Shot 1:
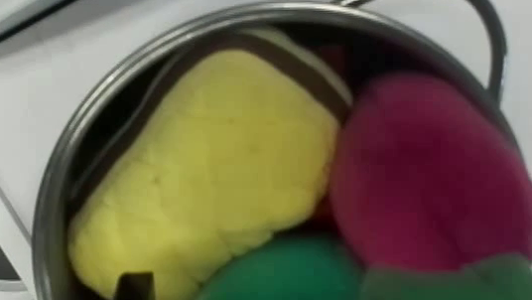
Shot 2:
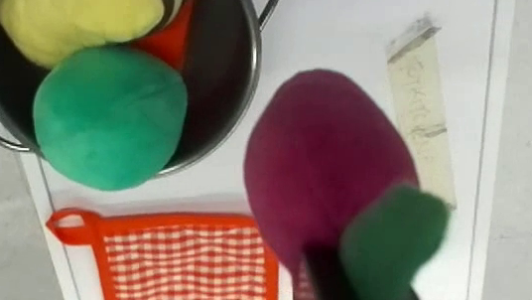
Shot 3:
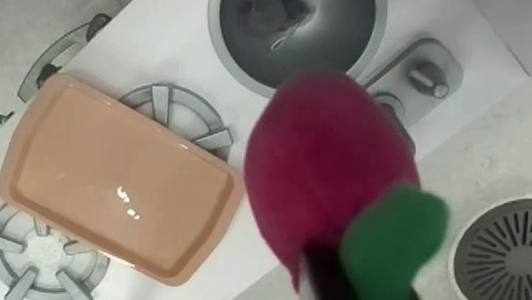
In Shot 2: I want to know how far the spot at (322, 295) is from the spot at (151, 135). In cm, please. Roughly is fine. ~17 centimeters
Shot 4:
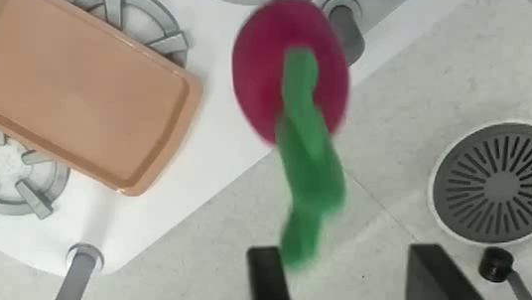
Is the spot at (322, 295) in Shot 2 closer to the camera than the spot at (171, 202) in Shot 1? Yes
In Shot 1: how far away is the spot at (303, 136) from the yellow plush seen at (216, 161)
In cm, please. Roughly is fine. ~2 centimeters
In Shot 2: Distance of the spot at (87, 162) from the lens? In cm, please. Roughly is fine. ~29 centimeters
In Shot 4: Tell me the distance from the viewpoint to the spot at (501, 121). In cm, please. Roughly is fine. ~118 centimeters
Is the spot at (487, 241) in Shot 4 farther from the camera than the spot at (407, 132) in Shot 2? Yes
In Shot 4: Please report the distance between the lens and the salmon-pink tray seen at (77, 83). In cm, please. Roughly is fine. ~70 centimeters
